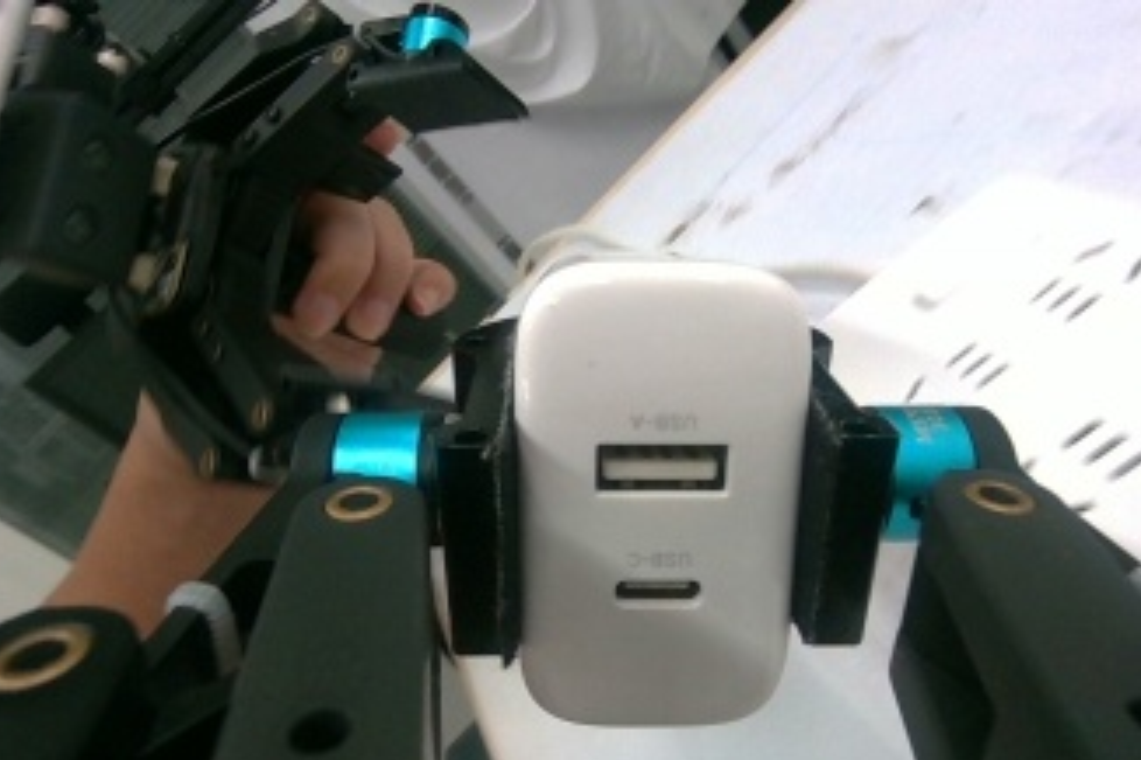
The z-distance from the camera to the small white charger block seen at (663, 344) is 8.7cm.
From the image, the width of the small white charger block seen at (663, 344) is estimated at 3.3cm.
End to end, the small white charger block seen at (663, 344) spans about 5.7cm.
